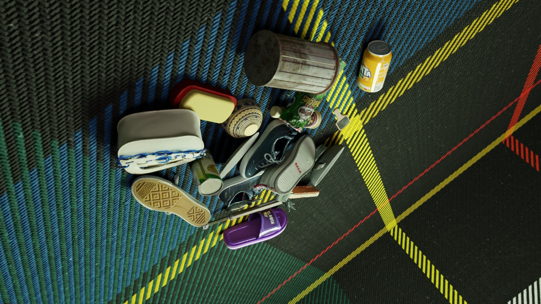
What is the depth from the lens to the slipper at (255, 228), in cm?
146.4
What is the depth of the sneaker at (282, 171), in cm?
124.1
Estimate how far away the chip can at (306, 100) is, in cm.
103.8
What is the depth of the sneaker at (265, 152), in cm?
116.4
